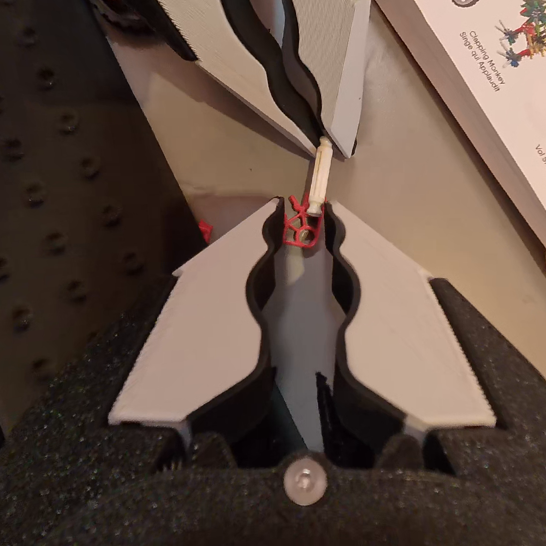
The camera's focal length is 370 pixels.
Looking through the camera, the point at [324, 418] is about 6.3 inches away.
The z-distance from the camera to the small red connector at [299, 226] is 6.4 inches.
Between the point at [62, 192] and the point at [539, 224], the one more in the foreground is the point at [539, 224].
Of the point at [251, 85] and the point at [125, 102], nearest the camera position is the point at [251, 85].
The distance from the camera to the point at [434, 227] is 6.1 inches.
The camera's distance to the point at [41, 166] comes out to 6.3 inches.
